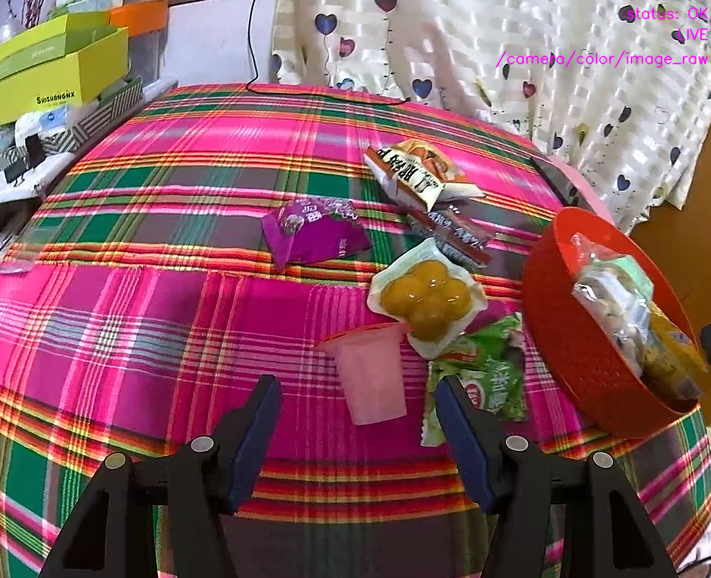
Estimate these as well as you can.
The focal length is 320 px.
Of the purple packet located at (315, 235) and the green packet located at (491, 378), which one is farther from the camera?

The purple packet, it's more distant.

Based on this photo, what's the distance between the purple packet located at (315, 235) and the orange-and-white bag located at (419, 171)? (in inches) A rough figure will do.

Roughly 4 inches in a straight line.

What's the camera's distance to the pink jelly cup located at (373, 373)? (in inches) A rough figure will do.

About 5 inches.

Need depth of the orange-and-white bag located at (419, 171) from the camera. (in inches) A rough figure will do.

Looks like 9 inches.

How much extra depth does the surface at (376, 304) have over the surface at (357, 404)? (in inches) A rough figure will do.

Approximately 2 inches.

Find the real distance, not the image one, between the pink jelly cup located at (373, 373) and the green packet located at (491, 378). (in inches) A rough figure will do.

Around 2 inches, point to point.

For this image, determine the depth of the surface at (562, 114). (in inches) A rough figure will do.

Close to 23 inches.

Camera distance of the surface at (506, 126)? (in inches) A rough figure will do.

Its depth is about 24 inches.

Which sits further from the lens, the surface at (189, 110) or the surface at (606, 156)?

The surface at (606, 156).

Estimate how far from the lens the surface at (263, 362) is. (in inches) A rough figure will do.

I'd estimate 6 inches.

